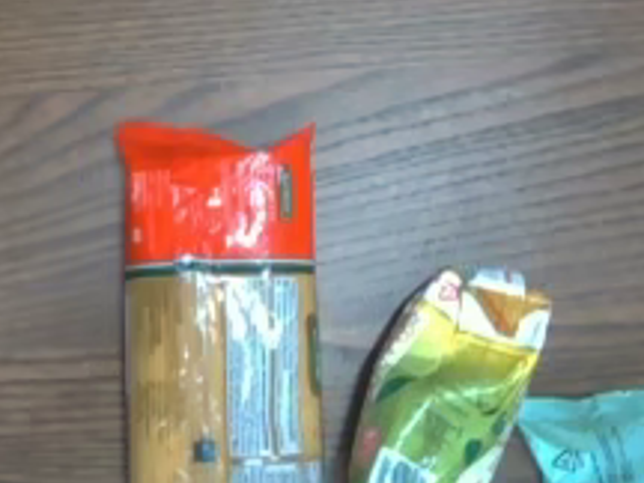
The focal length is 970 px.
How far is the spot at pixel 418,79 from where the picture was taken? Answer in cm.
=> Approximately 46.9 cm.
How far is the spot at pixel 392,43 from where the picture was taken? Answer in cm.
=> Approximately 47.0 cm.
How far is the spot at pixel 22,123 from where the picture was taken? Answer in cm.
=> Approximately 45.1 cm.
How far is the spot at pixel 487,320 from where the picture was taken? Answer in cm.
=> Approximately 42.1 cm.
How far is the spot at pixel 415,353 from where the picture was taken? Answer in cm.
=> Approximately 42.0 cm.
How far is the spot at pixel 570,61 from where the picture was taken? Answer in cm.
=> Approximately 47.6 cm.
